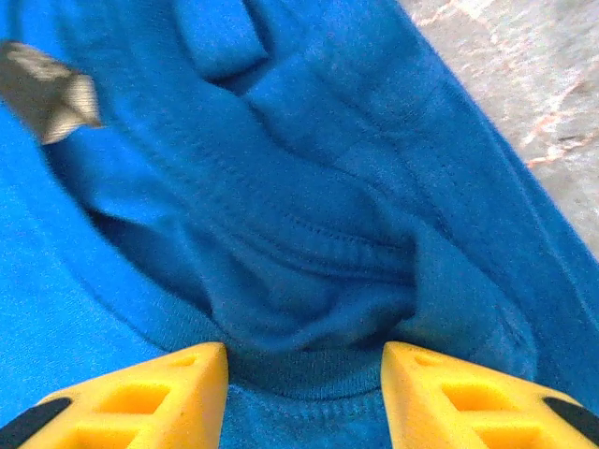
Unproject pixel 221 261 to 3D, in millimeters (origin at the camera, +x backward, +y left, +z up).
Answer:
(-89, 20, -10)

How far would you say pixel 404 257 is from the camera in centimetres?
8.7

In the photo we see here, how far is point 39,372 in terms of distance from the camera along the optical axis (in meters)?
0.106

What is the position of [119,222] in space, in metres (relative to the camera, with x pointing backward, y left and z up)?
(-0.096, 0.049, 0.000)

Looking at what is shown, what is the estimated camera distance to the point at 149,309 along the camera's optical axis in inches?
3.76

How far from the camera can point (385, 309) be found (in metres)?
0.086

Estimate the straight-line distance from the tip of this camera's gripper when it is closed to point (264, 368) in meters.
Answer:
0.011

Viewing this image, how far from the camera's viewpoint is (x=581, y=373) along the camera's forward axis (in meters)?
0.086

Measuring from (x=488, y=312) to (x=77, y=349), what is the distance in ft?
0.359

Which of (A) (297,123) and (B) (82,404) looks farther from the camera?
(A) (297,123)

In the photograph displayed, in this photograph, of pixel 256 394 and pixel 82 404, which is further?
pixel 256 394

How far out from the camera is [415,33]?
3.13 inches

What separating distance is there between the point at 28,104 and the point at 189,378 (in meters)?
0.061

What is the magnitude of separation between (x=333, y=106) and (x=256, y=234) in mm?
35

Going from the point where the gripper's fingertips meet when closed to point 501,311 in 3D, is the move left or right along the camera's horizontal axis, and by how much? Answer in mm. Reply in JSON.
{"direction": "right", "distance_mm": 45}

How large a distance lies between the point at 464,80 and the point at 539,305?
56mm

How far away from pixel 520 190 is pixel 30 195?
0.122 m

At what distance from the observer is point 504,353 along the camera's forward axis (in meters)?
0.082

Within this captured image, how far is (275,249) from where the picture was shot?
3.41 inches

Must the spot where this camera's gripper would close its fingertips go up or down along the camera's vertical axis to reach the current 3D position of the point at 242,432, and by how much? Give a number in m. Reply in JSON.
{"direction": "down", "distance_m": 0.024}

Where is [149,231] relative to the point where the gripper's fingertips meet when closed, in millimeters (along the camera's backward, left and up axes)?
(-2, 41, 33)

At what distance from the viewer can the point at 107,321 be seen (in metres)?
0.099

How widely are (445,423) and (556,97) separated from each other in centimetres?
7.2

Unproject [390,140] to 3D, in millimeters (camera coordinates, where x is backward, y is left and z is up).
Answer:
(-85, -20, 19)
